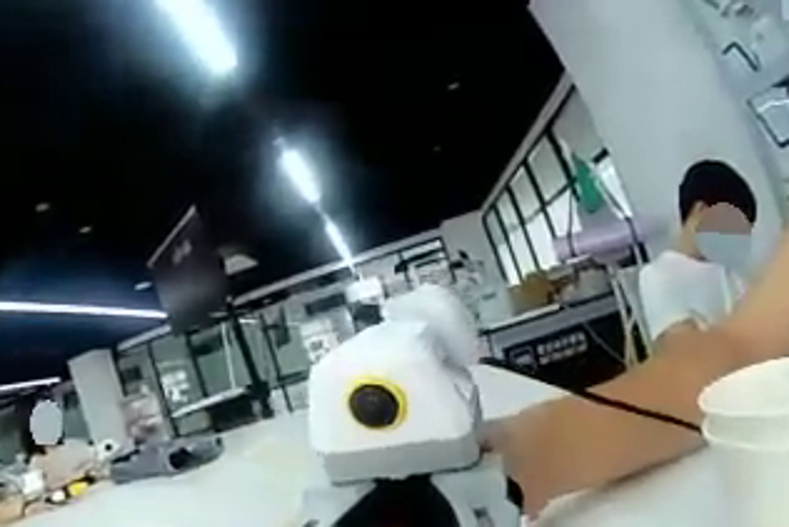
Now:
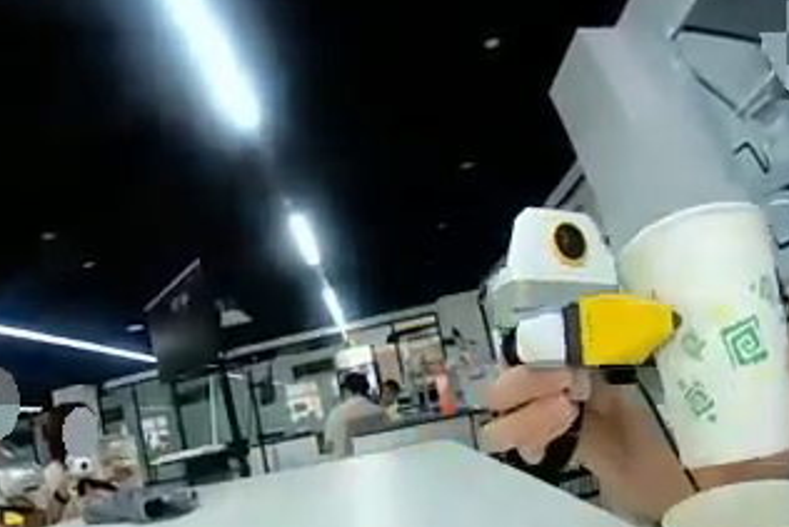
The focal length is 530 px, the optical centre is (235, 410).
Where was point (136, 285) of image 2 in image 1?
[137, 245]
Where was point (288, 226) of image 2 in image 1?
[282, 165]
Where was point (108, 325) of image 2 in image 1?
[114, 287]
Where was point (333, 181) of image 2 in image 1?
[323, 115]
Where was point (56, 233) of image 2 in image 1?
[49, 203]
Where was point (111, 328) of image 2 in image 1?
[117, 290]
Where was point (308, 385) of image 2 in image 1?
[322, 322]
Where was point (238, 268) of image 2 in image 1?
[236, 213]
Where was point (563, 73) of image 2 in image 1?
out of view
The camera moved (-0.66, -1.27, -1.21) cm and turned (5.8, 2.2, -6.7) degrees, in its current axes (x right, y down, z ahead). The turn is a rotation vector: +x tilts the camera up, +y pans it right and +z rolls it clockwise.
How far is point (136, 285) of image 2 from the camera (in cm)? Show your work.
Same point in image 1: (137, 245)
Lens distortion: too large to triangulate
Depth ≈ 503.2 cm
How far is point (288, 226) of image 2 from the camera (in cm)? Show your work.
Same point in image 1: (282, 165)
Lens distortion: too large to triangulate
Depth ≈ 442.8 cm
